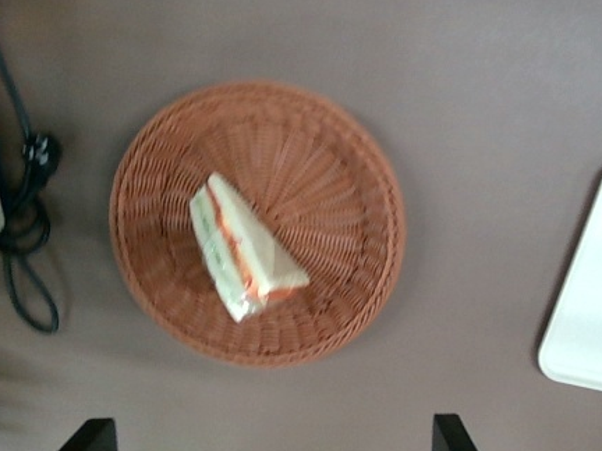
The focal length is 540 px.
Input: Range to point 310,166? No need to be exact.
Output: Roughly 55 cm
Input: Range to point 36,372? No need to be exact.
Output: Roughly 67 cm
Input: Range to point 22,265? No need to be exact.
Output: Roughly 62 cm
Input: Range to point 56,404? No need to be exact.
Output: Roughly 68 cm
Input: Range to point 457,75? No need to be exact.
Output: Roughly 53 cm
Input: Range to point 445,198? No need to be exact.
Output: Roughly 57 cm
